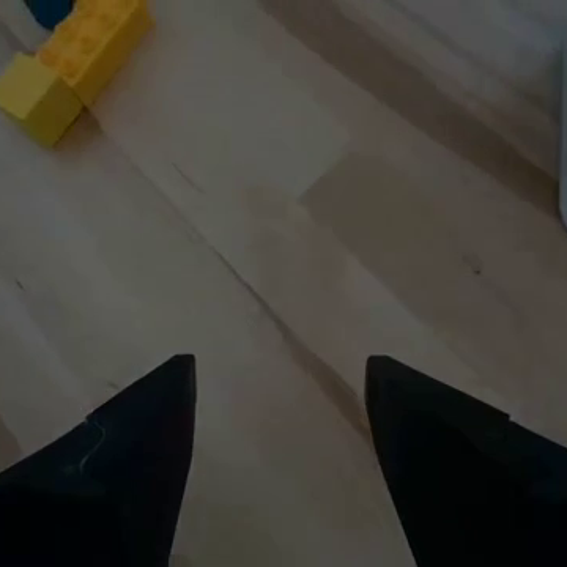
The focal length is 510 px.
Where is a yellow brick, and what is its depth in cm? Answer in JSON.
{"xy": [30, 93], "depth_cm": 25.4}
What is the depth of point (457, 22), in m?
0.26
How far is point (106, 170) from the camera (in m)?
0.27
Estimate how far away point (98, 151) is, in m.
0.28
